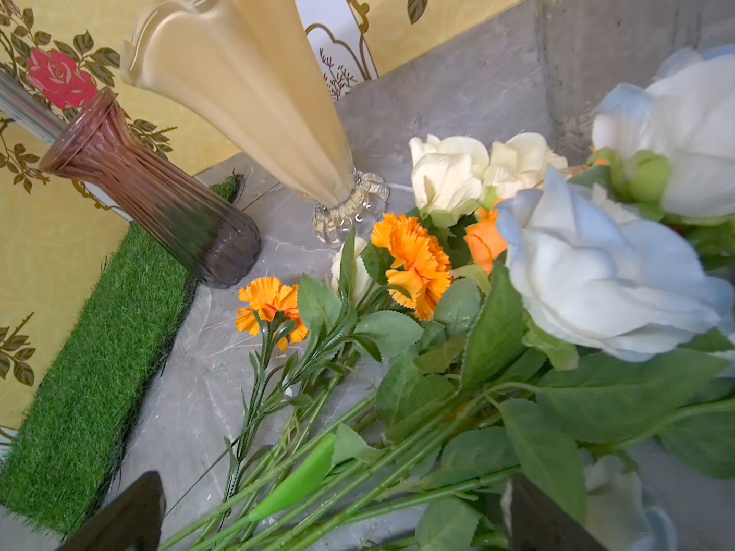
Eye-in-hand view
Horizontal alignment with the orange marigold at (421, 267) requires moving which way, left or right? Right
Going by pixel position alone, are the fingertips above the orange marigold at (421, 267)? No
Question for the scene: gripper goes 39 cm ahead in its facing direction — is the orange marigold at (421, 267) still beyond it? No
